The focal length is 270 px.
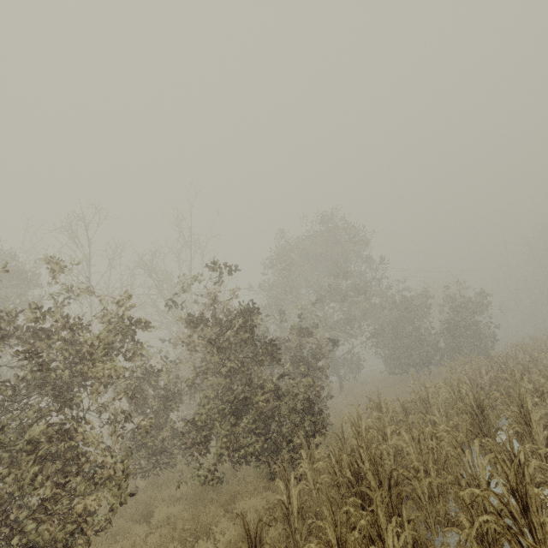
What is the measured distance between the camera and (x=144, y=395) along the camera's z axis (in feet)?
28.4

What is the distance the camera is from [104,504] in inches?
335

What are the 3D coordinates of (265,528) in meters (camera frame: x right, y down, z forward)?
(-0.17, 5.23, 5.62)

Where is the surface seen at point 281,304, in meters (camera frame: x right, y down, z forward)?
(0.53, 2.20, 19.80)

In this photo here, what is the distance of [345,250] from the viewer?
2112 cm

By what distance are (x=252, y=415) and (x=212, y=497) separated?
255cm

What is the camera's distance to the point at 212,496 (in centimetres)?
762

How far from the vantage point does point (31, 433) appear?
13.6 ft

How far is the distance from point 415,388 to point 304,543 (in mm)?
9417

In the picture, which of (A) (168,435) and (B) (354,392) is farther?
(B) (354,392)

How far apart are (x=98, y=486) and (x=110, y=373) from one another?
223 cm

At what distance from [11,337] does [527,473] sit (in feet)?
30.6

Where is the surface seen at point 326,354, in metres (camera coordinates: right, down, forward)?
(2.28, 3.50, 11.86)

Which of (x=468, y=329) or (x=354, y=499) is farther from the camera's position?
(x=468, y=329)

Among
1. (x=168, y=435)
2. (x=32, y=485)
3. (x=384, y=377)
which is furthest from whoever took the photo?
(x=384, y=377)

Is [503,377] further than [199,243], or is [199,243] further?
[199,243]

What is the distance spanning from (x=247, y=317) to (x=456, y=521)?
580cm

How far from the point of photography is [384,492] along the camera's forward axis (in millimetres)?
3875

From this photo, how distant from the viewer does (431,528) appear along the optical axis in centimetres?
464

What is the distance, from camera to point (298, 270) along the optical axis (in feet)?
73.9

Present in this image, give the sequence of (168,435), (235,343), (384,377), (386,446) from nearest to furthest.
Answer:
1. (386,446)
2. (235,343)
3. (168,435)
4. (384,377)

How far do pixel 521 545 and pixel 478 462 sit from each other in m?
1.97

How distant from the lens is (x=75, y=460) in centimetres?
502
